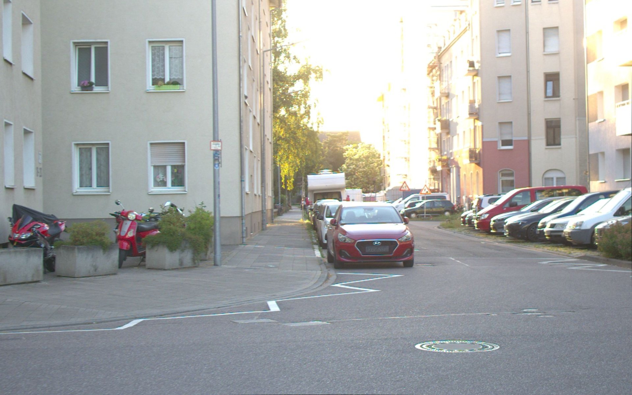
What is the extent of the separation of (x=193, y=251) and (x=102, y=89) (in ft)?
42.1

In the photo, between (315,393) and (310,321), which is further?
(310,321)

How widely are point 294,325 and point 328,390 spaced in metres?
5.98

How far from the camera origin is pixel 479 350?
429 inches

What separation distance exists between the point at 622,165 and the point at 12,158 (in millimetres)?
32744

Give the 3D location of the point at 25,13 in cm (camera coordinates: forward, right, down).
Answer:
(2584, -662, -408)

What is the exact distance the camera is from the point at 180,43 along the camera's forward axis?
3443 cm

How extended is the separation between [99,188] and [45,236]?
13.7 m

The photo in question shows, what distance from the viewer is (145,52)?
34417 mm

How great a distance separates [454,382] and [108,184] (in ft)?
87.6

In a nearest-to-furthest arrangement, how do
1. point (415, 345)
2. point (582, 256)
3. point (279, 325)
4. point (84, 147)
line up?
point (415, 345) < point (279, 325) < point (582, 256) < point (84, 147)

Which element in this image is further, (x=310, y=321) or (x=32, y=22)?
(x=32, y=22)

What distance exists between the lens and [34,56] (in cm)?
2847

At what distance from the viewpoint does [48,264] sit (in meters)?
19.7

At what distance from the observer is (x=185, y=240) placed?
23131 mm

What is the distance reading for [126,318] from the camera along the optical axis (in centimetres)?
1639

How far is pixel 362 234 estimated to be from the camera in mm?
25008

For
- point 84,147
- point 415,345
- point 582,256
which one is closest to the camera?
point 415,345

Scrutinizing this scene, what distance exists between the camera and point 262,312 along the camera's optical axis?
17.3 m

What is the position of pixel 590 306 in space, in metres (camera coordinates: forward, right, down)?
(15.73, 3.86, 1.56)

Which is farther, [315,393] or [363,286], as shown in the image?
[363,286]

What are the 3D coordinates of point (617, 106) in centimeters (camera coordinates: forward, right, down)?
(5066, 1364, -387)

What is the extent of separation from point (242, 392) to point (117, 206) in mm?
26271
